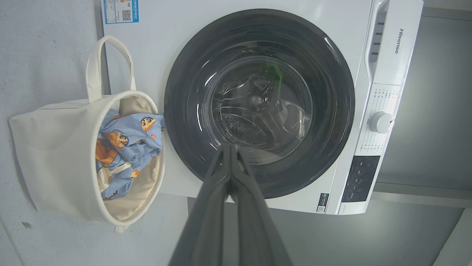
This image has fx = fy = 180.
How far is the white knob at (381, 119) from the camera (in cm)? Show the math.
Physical span ≈ 6.2 cm
Edge pixels: (378, 132), (384, 112)
Apparent span = √((384 - 378)² + (132 - 112)²) = 21 px
Depth = focal length · physical span / apparent span = 180 · 6.2 / 21 = 53.1 cm
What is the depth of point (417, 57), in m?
1.01
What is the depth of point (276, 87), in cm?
53.8
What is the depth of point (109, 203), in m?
0.46
